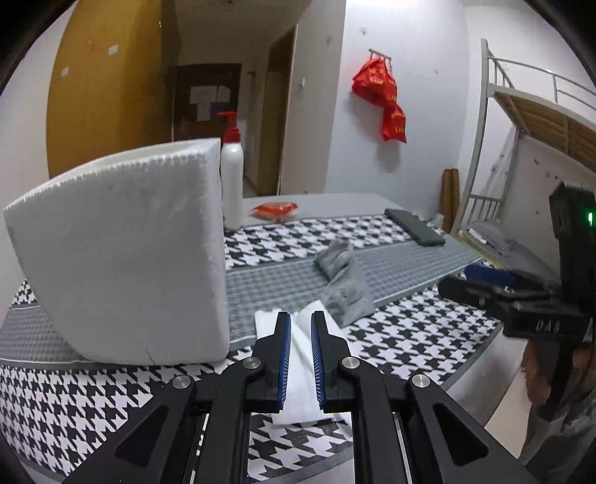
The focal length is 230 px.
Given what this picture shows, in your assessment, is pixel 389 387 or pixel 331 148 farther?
pixel 331 148

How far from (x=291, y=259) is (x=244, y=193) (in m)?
2.96

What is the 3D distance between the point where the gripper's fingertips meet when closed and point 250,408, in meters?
0.07

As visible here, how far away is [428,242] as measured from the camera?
40.0cm

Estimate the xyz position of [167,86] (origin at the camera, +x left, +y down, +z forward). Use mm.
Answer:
(1657, -2154, 1889)

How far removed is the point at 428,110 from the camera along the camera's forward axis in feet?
4.55

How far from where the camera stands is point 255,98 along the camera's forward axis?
261.6cm

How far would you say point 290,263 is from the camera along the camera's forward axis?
1.026ft

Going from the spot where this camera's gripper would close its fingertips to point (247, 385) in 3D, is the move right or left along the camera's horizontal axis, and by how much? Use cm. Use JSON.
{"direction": "left", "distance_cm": 1.8}

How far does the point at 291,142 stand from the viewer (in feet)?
5.94

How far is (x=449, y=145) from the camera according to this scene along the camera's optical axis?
1.68 metres

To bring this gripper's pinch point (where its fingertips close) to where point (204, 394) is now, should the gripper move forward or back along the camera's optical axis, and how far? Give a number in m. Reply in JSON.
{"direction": "back", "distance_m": 0.067}

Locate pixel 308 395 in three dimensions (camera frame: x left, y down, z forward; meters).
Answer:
(-0.007, 0.107, 0.157)

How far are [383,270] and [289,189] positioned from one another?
5.932 feet

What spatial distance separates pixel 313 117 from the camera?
1.41 metres

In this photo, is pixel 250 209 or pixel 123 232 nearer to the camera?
pixel 123 232

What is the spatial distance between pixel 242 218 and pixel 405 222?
13.33 inches

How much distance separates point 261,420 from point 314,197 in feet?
1.70

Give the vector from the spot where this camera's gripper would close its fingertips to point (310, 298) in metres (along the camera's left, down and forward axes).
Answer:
(-0.012, 0.010, 0.126)

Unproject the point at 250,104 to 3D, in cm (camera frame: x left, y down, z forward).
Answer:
(75.6, -235.6, 286.7)

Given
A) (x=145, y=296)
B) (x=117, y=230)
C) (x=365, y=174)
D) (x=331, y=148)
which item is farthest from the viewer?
(x=365, y=174)

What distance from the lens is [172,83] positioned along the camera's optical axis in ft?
7.31

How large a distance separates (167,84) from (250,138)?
1545 mm

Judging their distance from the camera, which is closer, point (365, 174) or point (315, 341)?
point (315, 341)

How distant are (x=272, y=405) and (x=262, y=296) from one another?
0.19m

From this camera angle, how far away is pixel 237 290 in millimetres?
256

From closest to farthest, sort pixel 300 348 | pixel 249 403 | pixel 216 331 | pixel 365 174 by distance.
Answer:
pixel 249 403
pixel 216 331
pixel 300 348
pixel 365 174
